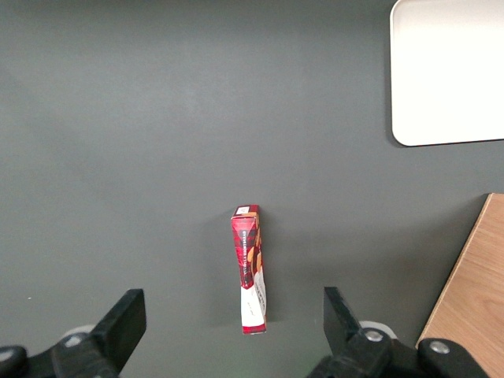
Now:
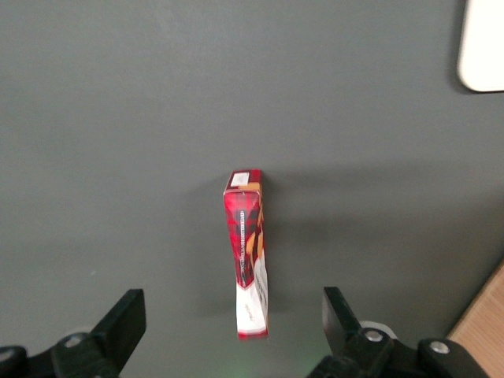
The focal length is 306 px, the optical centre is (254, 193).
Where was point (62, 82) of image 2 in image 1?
[120, 147]
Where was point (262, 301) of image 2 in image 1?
[261, 303]
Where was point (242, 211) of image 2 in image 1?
[244, 230]
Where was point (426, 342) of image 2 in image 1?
on the gripper
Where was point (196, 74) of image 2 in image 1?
[211, 139]
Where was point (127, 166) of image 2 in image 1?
[161, 204]
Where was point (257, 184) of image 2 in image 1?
[255, 213]
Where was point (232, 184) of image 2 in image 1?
[237, 213]
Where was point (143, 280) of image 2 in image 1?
[168, 294]
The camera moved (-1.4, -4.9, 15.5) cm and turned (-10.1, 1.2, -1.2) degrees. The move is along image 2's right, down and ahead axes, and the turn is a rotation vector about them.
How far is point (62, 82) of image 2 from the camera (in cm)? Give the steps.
Same point in image 1: (120, 147)
Lens distortion: small
With the camera's turn undone = (120, 147) rotated by (10.1, -1.2, 1.2) degrees = (108, 86)
Shift in x = 108 − 62 = 46 px
Pixels from centre = 108 − 254 = -146 px
Depth = (focal length × move right − pixels from centre × move ahead) ÷ shift = (306 × (-1.4) − (-146) × 15.5) ÷ 46 = (-428.4 − (-2263)) ÷ 46 = 1834.6 ÷ 46 = 39.9 cm
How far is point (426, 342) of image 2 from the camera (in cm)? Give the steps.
Same point in image 1: it moves with the camera, so can't triangulate
Depth ≈ 9.8 cm
